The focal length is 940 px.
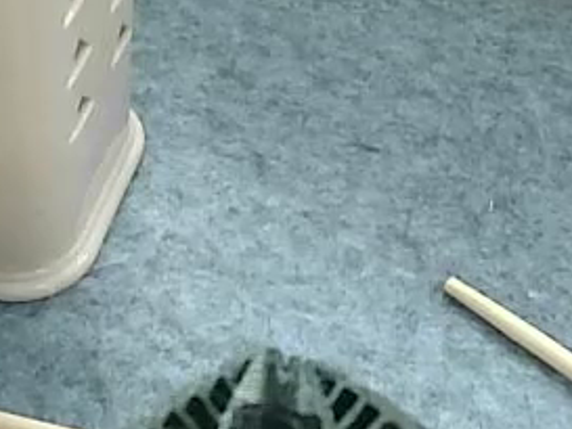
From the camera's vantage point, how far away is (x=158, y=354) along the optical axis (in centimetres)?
22.4

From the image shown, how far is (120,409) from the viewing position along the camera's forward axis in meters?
0.21

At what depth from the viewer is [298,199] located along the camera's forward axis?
0.857ft

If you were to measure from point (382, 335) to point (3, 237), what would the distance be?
0.09 metres

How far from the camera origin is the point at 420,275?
9.80 inches

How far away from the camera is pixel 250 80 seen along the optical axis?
0.953 ft

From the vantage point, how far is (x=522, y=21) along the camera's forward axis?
1.088 feet

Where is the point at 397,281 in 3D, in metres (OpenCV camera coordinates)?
(0.029, 0.018, 0.247)

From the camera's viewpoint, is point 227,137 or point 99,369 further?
point 227,137

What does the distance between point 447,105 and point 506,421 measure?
111 millimetres

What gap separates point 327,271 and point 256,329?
1.05 inches

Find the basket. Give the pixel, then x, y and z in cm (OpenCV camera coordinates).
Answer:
(80, 9), at (-4.0, -4.0, 18.6)

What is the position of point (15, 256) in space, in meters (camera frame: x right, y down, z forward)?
(-0.062, 0.010, 0.221)

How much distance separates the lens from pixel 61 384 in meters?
0.22

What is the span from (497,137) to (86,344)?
0.14m

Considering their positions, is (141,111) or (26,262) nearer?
(26,262)

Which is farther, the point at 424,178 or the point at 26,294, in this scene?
the point at 424,178

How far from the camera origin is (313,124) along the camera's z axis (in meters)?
0.28
